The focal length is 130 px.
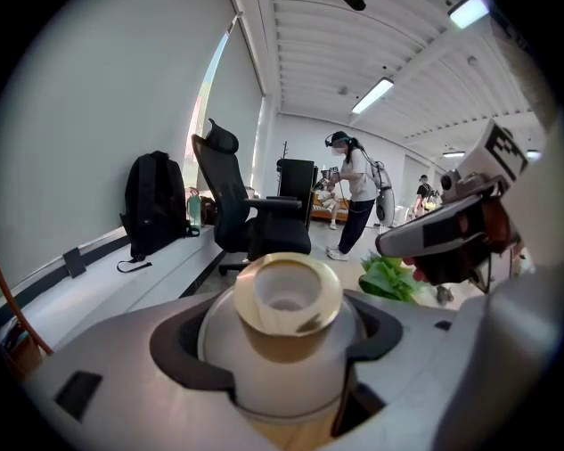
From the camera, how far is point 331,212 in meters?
2.984

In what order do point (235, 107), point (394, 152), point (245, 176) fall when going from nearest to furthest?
point (235, 107) → point (245, 176) → point (394, 152)

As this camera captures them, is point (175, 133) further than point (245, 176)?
No

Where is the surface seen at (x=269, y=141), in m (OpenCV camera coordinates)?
(-0.283, -1.917, 2.758)

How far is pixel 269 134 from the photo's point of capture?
257.8cm

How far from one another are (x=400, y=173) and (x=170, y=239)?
554.1 centimetres

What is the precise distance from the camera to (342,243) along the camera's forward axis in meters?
1.649

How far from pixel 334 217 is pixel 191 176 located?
2830 mm

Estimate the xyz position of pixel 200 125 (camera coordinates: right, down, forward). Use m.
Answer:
(-0.656, -0.804, 0.831)

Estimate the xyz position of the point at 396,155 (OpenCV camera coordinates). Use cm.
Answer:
(363.4, -223.2, 323.9)

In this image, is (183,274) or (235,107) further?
(235,107)

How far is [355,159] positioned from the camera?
4.207 feet

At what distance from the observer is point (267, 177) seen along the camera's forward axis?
352.6cm

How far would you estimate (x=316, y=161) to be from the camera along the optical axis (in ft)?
11.198

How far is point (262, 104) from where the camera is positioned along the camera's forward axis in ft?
7.285

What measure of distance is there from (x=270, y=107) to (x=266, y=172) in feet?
5.247

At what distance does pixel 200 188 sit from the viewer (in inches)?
40.12

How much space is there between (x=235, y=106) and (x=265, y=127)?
1249 mm

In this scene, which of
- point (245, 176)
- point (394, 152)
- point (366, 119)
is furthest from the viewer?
point (394, 152)

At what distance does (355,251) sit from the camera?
1939 mm

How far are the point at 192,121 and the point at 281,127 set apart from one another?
3156 mm

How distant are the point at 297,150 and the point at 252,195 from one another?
2.226m

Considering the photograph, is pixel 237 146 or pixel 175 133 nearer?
pixel 175 133
